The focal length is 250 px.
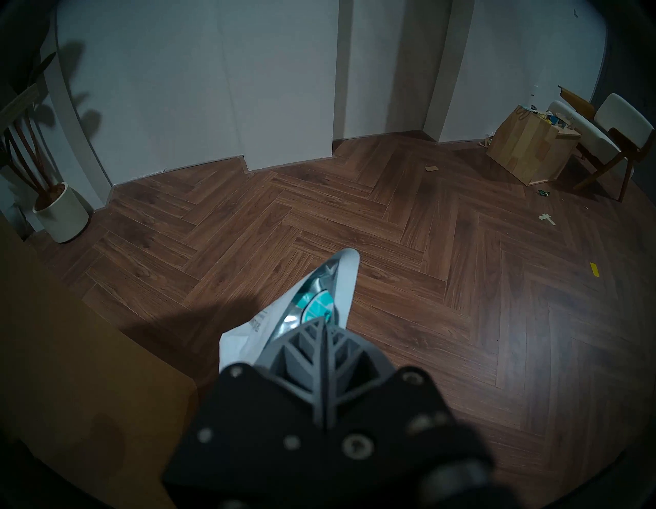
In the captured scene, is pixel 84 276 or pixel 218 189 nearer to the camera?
pixel 84 276

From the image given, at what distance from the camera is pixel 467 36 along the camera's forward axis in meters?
1.130

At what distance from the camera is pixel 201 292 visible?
2.790ft

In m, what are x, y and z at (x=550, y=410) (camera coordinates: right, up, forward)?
(0.696, -0.479, 0.597)

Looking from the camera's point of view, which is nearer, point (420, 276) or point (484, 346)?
point (484, 346)

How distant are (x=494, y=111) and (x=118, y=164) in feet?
8.109

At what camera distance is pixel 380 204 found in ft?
3.862

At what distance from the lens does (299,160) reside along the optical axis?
1.408 meters

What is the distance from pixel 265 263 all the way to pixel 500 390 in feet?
2.897

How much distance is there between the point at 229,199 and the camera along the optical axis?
1.180m

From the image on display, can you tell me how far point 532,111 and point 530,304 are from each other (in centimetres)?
113.0

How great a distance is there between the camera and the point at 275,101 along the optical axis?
1.124m

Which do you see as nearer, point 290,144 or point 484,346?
point 484,346

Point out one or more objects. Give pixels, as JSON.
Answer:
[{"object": "teal-print wrapper", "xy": [312, 302]}]

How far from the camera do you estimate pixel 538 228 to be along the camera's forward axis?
1115 millimetres

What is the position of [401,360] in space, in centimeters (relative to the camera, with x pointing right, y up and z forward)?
(22.8, -31.5, 72.3)

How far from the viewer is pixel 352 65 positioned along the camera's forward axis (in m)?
1.275

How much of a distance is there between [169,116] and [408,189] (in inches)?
50.49
